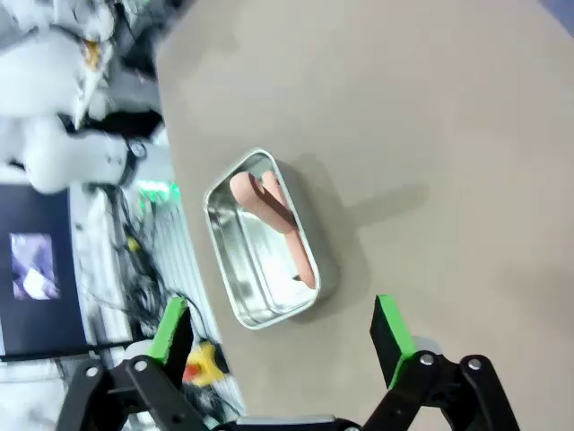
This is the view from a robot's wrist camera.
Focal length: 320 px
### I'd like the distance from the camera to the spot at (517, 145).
It's roughly 24 cm from the lens.

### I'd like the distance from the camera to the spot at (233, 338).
It's roughly 45 cm from the lens.

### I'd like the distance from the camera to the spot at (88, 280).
It's roughly 113 cm from the lens.

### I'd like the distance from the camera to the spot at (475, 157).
It's roughly 27 cm from the lens.

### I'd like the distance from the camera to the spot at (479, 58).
It's roughly 26 cm from the lens.

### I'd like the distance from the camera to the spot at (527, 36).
It's roughly 23 cm from the lens.

